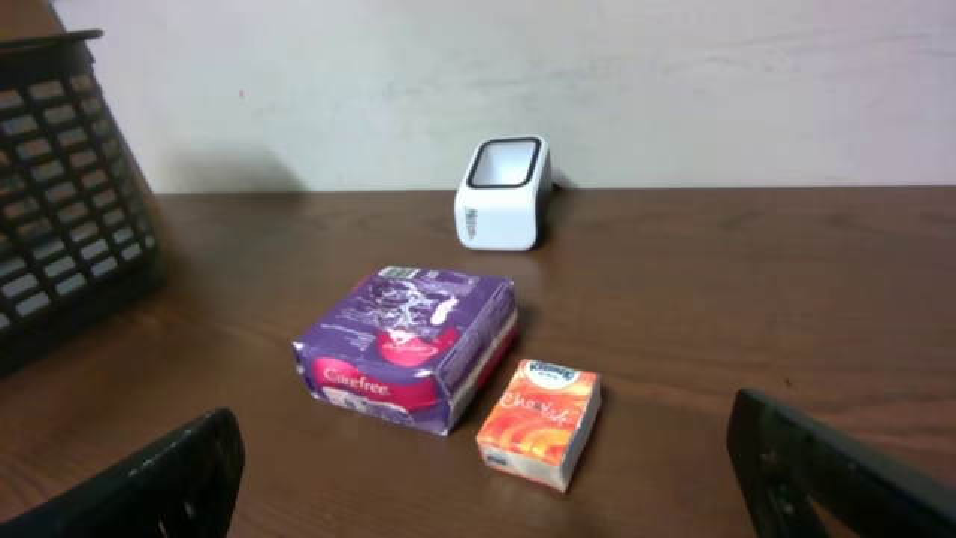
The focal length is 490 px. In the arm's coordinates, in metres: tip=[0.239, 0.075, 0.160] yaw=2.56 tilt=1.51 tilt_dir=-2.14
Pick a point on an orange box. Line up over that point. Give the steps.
Orange box: pixel (532, 435)
Spot straight below the gripper: below the image
Error right in the image ≈ 0.007 m
Error up in the image ≈ 0.126 m
Image right, in the arm's axes = (cos(yaw), sin(yaw)) = (cos(2.56), sin(2.56)) = (-0.836, 0.549)
Image up, in the arm's axes = (-sin(yaw), cos(yaw)) = (-0.549, -0.836)
Move = error right × image right + error up × image up = 0.007 × (-0.836, 0.549) + 0.126 × (-0.549, -0.836) = (-0.075, -0.101) m
Goal = tip + move = (0.239, 0.075) + (-0.075, -0.101) = (0.164, -0.026) m
Length of the move = √((-0.075)² + (-0.101)²) = 0.126 m
Lined up before the move (within 0.02 m)? 0.126 ≥ 0.02, so no
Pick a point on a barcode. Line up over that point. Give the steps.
Barcode: pixel (393, 271)
Spot straight below the gripper: below the image
Error right in the image ≈ -0.088 m
Error up in the image ≈ 0.281 m
Image right, in the arm's axes = (cos(yaw), sin(yaw)) = (cos(2.56), sin(2.56)) = (-0.836, 0.549)
Image up, in the arm's axes = (-sin(yaw), cos(yaw)) = (-0.549, -0.836)
Move = error right × image right + error up × image up = -0.088 × (-0.836, 0.549) + 0.281 × (-0.549, -0.836) = (-0.081, -0.283) m
Goal = tip + move = (0.239, 0.075) + (-0.081, -0.283) = (0.158, -0.208) m
Length of the move = √((-0.081)² + (-0.283)²) = 0.294 m
Lined up before the move (within 0.02 m)? 0.294 ≥ 0.02, so no
